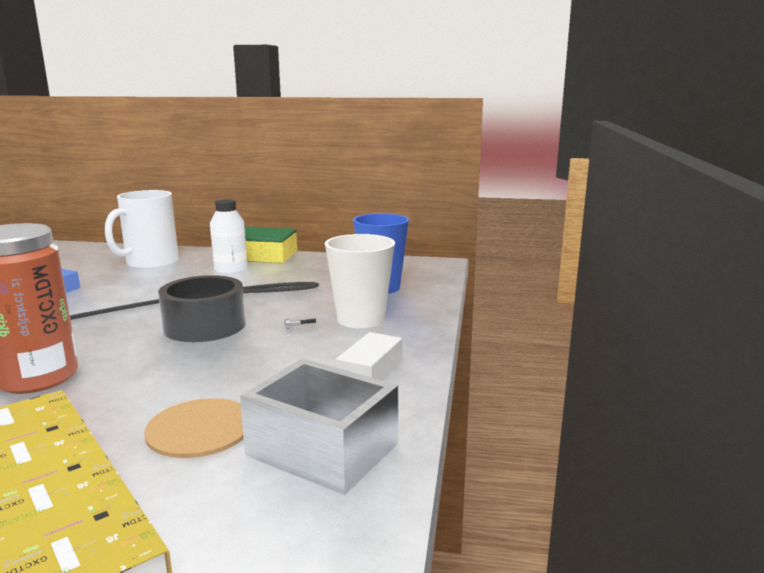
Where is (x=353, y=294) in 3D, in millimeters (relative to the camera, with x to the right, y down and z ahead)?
(-32, 9, 712)

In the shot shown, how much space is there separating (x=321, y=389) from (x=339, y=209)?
2.063 feet

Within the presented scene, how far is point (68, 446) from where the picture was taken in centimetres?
45.6

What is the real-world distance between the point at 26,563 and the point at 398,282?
572 mm

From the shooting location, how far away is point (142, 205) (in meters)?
0.932

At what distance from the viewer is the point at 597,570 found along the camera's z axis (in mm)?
725

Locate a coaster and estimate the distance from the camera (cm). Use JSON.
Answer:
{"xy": [196, 428], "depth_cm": 51.8}

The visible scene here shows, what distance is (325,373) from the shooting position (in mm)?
512

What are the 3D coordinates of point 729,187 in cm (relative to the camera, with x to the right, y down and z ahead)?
(21.6, -6.2, 39.0)

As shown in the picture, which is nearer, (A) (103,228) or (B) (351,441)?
(B) (351,441)

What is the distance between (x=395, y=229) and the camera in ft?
2.657

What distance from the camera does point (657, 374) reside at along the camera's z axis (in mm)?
523

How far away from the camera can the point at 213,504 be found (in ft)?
1.417

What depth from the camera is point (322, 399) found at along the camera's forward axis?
52.2 cm

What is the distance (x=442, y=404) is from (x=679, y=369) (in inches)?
7.78

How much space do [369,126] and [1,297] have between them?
0.656m

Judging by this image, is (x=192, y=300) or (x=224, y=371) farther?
(x=192, y=300)

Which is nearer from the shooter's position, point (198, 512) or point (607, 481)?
point (198, 512)
